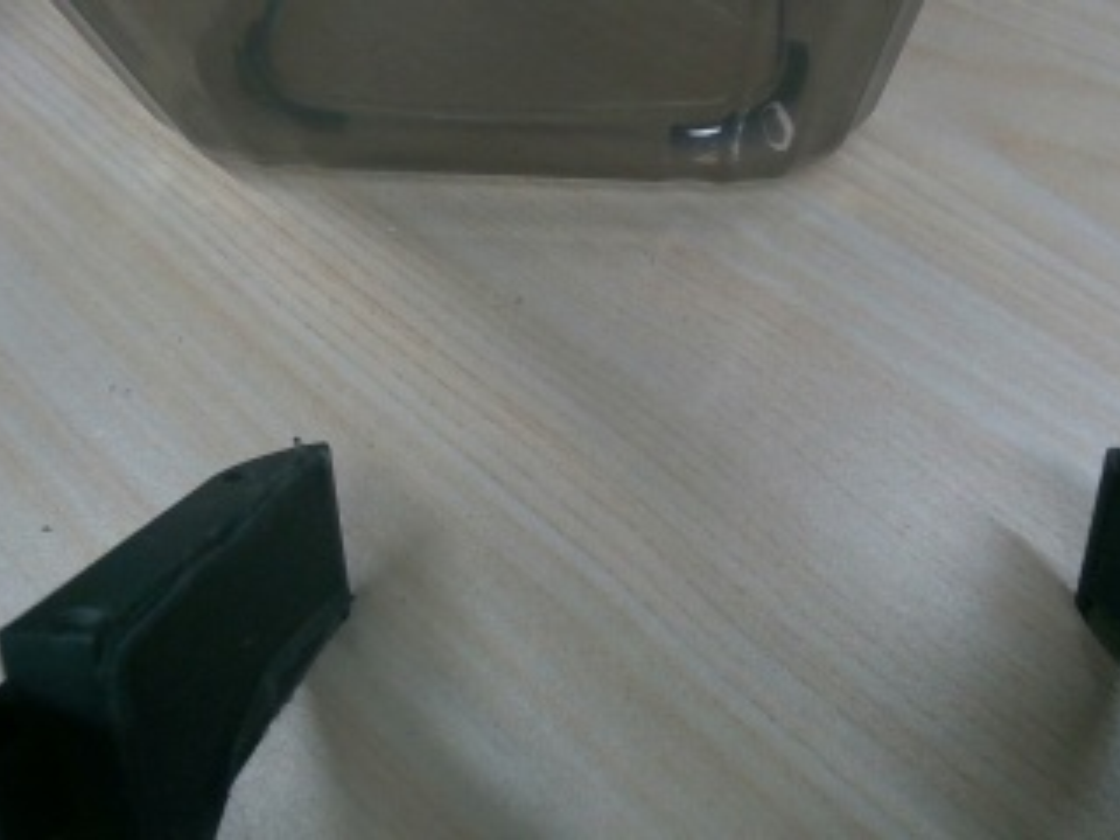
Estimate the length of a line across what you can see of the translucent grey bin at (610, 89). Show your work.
Physical size ≈ 13.6 cm
Opposite edges: (141, 91), (880, 91)
Size in the image = 880 − 141 = 739 px
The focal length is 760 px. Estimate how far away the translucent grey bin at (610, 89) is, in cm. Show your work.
Distance = focal length × physical size ÷ size in the image = 760 × 13.6 ÷ 739 = 14.0 cm
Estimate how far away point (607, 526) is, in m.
0.103
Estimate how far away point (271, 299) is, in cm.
12.0
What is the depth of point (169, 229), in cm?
12.6
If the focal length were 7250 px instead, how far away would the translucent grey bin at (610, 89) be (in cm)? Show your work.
Distance = focal length × physical size ÷ size in the image = 7250 × 13.6 ÷ 739 = 133.4 cm
